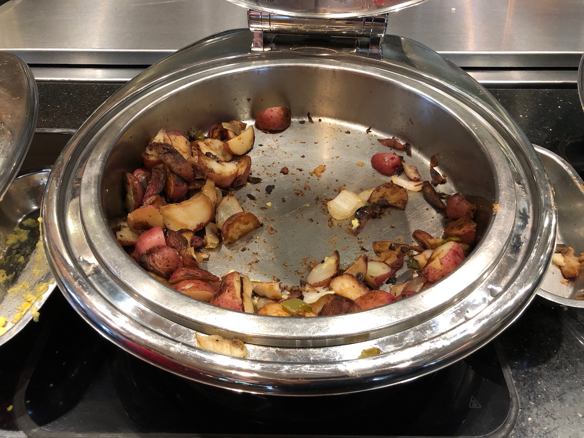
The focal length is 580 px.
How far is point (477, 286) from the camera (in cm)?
43.1
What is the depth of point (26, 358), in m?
0.518
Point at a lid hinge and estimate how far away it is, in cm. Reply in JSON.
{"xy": [316, 34], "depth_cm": 63.6}
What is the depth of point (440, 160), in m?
0.617
